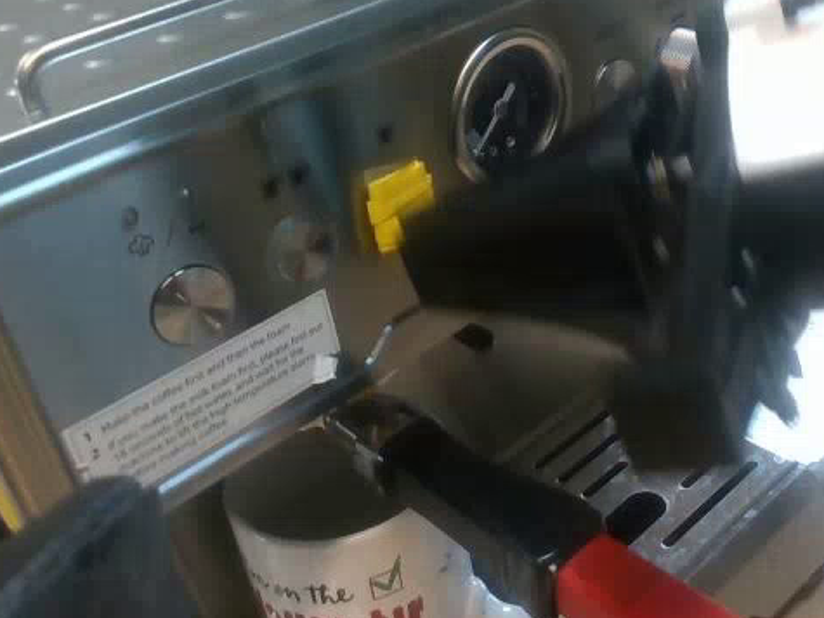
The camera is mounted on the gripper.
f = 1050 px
What depth direction, closer to the camera or farther from it, takes the white mug to the metal knob? Answer: closer
Compared to the round pressure gauge, does the white mug lie to the left or the right in this wrist-camera image? Answer: left
Which direction on screen, down or up, brings the metal knob to the white mug? Answer: down
Relative to the white mug at (339, 615), how far left/right, up/down and forward/back is the white label at (209, 398), using the camera's directions? Answer: 1.2 cm left / 8.5 cm up / 11.1 cm back
The white mug stays where it is. Does the metal knob need to be moved left or right to reach it? Answer: right
State whether the espresso machine at (156, 197) lies to the right or left of the round pressure gauge as seen in the image. Answer: left
If the espresso machine at (156, 197) were slid to the metal knob, which way would it move in the image, down or up? Answer: down
If the round pressure gauge were slid to the white mug, which way would it move in the image, down or up? Answer: down
